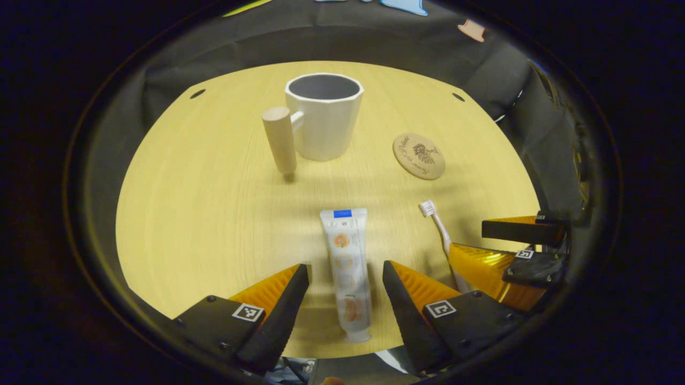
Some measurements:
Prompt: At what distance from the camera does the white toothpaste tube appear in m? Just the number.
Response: 0.151

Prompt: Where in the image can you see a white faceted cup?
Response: [324, 118]

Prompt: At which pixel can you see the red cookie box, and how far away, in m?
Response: no red cookie box visible

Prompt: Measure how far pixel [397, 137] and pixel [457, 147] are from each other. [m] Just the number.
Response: 0.143

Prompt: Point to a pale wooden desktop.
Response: [203, 213]

